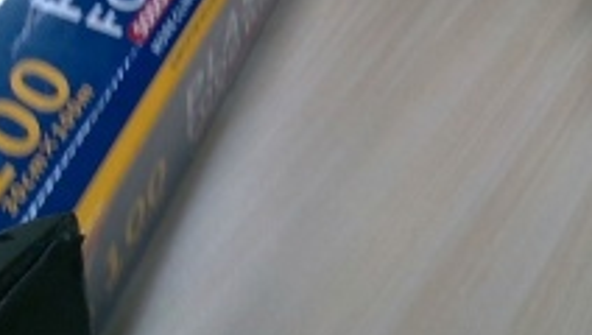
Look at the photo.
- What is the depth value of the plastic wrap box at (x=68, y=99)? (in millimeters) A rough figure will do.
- roughly 141 mm
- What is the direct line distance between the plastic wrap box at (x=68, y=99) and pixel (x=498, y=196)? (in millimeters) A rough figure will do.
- roughly 147 mm
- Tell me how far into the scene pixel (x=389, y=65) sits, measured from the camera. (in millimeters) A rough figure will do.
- roughly 233 mm
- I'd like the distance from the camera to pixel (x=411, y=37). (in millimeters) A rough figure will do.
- roughly 241 mm
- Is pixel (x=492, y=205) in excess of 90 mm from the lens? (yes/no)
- yes
